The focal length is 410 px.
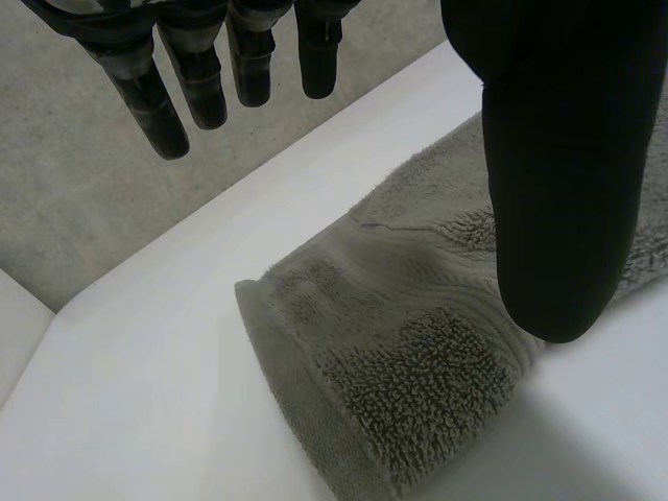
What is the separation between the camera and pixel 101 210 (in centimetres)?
61.2

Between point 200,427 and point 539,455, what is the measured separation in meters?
0.17

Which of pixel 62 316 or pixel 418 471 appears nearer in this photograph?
pixel 418 471

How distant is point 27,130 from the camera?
0.55m

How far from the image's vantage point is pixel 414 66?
25.99 inches

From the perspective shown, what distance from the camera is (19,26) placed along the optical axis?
50.9cm

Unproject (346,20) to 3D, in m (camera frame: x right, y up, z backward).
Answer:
(0.017, 0.365, -0.635)

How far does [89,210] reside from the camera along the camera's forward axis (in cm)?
60.6

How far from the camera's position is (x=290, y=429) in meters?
0.19

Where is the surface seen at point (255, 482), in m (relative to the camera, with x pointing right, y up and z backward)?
(-0.035, -0.099, -0.176)

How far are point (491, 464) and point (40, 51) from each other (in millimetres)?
669

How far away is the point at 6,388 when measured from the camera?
449mm

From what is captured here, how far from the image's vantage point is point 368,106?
0.61 meters

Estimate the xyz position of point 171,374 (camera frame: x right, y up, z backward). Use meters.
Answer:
(-0.116, -0.085, -0.289)

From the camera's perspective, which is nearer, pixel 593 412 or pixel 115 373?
pixel 593 412

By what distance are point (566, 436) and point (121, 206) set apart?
0.65 m

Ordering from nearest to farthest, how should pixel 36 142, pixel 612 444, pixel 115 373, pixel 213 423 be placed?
1. pixel 612 444
2. pixel 213 423
3. pixel 115 373
4. pixel 36 142

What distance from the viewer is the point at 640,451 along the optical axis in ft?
0.38

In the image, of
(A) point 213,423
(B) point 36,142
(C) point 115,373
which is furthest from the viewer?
(B) point 36,142

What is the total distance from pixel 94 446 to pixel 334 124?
51.6 centimetres

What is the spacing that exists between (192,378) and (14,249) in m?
0.50

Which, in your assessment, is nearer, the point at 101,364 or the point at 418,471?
the point at 418,471

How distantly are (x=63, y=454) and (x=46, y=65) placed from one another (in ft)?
1.62
